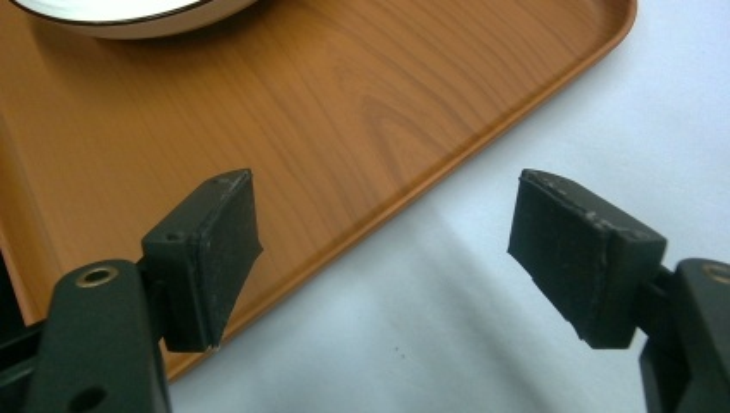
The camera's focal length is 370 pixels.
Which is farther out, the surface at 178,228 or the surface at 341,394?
the surface at 341,394
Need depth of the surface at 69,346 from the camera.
5.3 cm
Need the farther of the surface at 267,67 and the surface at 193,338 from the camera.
the surface at 267,67
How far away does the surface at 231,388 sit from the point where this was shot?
13.2 cm
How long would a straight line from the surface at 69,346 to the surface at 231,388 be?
9.1 cm
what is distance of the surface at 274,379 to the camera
13.1 cm
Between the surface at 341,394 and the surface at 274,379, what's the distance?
2.5 cm
